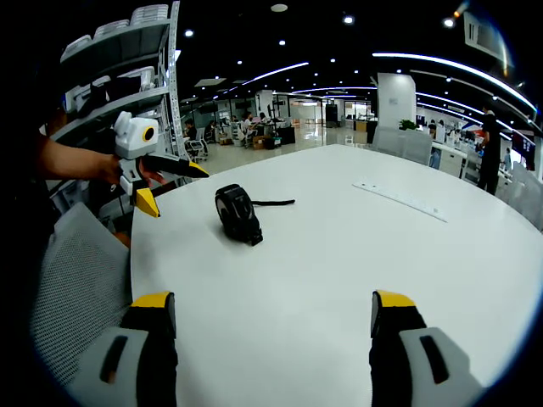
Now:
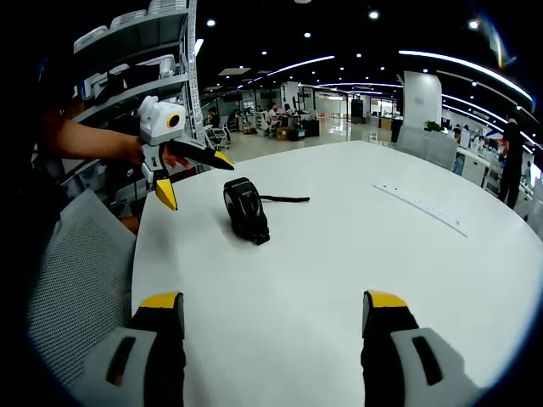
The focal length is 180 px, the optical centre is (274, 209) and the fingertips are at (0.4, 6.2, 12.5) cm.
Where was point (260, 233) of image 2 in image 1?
[253, 235]
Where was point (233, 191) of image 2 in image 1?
[226, 196]
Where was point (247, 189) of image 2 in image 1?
[239, 194]
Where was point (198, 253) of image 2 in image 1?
[194, 257]
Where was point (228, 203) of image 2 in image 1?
[221, 209]
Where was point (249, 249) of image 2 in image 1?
[243, 251]
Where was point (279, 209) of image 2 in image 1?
[267, 212]
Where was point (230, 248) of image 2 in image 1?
[224, 252]
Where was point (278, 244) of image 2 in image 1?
[271, 246]
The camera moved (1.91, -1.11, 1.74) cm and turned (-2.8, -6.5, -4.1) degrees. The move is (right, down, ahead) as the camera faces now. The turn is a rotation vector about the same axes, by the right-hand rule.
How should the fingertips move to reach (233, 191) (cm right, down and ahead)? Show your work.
Same point in image 1: (226, 196)
Lens distortion: small
Corrected for the turn = (226, 196) rotated by (2.8, 6.5, 4.1) degrees = (248, 185)
Parallax in x = 248 - 233 = 15 px
Pixels from centre = 248 - 274 = -26 px
Depth = (focal length · move right - pixels from centre · move ahead) / parallax = (180 · 1.91 - (-26) · 1.74) / 15 = (343.8 - (-45.24)) / 15 = 389.04 / 15 = 25.9 cm
Right of the camera = (x - centre x) · depth / focal length = (233 - 274) · 25.9 / 180 = -5.9 cm
Down from the camera = (y - centre y) · depth / focal length = (191 - 209) · 25.9 / 180 = -2.6 cm
Offset = (right, down, depth) - fingertips = (-5.9, -2.6, 25.9) - (0.4, 6.2, 12.5) = (-6.3, -8.8, 13.4) cm
Is that point where the fingertips would close? no
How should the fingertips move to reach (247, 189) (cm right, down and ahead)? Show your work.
Same point in image 1: (239, 194)
Lens distortion: small
Corrected for the turn = (239, 194) rotated by (2.8, 6.5, 4.1) degrees = (261, 184)
Parallax in x = 261 - 247 = 14 px
Pixels from centre = 261 - 274 = -13 px
Depth = (focal length · move right - pixels from centre · move ahead) / parallax = (180 · 1.91 - (-13) · 1.74) / 14 = (343.8 - (-22.62)) / 14 = 366.42 / 14 = 26.2 cm
Right of the camera = (x - centre x) · depth / focal length = (247 - 274) · 26.2 / 180 = -3.9 cm
Down from the camera = (y - centre y) · depth / focal length = (189 - 209) · 26.2 / 180 = -2.9 cm
Offset = (right, down, depth) - fingertips = (-3.9, -2.9, 26.2) - (0.4, 6.2, 12.5) = (-4.3, -9.1, 13.7) cm
Is that point where the fingertips would close? no
